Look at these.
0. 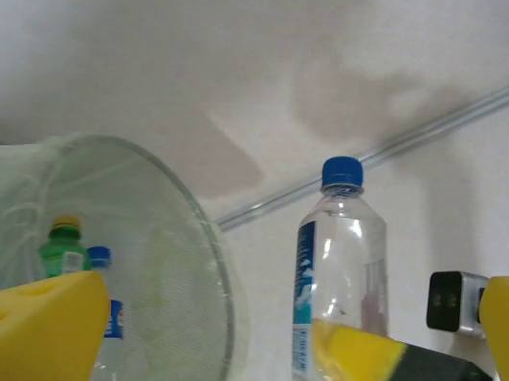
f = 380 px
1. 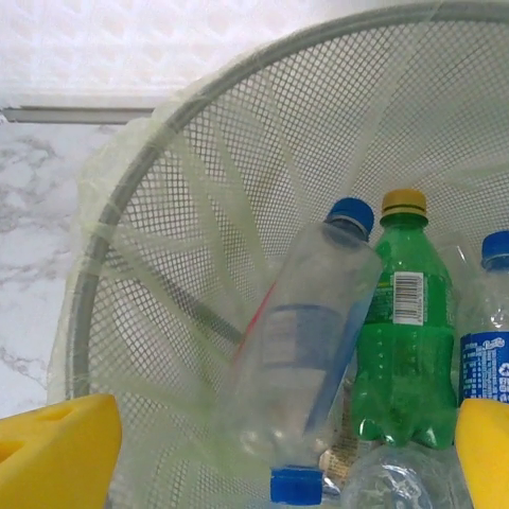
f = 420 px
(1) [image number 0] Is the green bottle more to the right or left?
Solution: left
